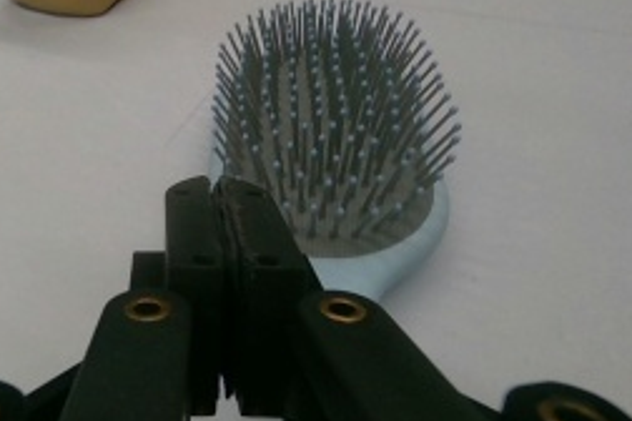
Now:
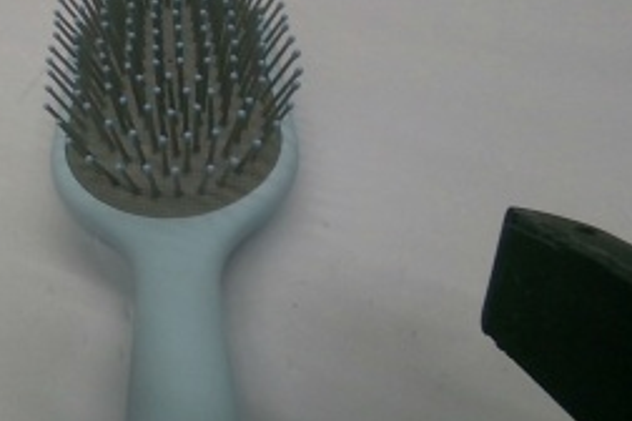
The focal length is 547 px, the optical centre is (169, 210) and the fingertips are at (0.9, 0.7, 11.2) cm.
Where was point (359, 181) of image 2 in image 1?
[509, 240]
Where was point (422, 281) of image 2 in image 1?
[582, 347]
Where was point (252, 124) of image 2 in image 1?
[405, 176]
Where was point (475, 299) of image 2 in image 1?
out of view
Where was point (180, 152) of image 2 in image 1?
[338, 196]
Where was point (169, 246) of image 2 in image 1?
[323, 283]
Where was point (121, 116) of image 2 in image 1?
[289, 159]
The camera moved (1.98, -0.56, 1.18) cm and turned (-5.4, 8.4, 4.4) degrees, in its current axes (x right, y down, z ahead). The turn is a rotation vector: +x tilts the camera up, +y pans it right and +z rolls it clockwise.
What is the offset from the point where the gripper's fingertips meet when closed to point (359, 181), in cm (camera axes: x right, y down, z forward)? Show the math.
In image 1: (509, 240)
Lens distortion: small
Corrected for the turn = (509, 240) rotated by (5.4, -8.4, -4.4) degrees = (406, 167)
Shift in x = 406 - 359 = 47 px
Pixels from centre = 406 - 169 = 237 px
Depth = (focal length * move right - pixels from centre * move ahead) / shift = (547 * 1.98 - 237 * 1.18) / 47 = (1083.06 - 279.66) / 47 = 803.4 / 47 = 17.1 cm
Right of the camera = (x - centre x) * depth / focal length = (359 - 169) * 17.1 / 547 = 5.9 cm
Down from the camera = (y - centre y) * depth / focal length = (181 - 210) * 17.1 / 547 = -0.9 cm
From the fingertips = (right, down, depth) - fingertips = (5.9, -0.9, 17.1) - (0.9, 0.7, 11.2) = (5.0, -1.6, 5.9) cm
Would the fingertips close on that exact spot? no
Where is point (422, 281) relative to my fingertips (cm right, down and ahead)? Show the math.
In image 1: (582, 347)
Lens distortion: small
Corrected for the turn = (582, 347) rotated by (5.4, -8.4, -4.4) degrees = (469, 258)
Shift in x = 469 - 422 = 47 px
Pixels from centre = 469 - 169 = 300 px
Depth = (focal length * move right - pixels from centre * move ahead) / shift = (547 * 1.98 - 300 * 1.18) / 47 = (1083.06 - 354) / 47 = 729.06 / 47 = 15.5 cm
Right of the camera = (x - centre x) * depth / focal length = (422 - 169) * 15.5 / 547 = 7.2 cm
Down from the camera = (y - centre y) * depth / focal length = (281 - 210) * 15.5 / 547 = 2.0 cm
From the fingertips = (right, down, depth) - fingertips = (7.2, 2.0, 15.5) - (0.9, 0.7, 11.2) = (6.3, 1.3, 4.3) cm
Would the fingertips close on that exact spot? no
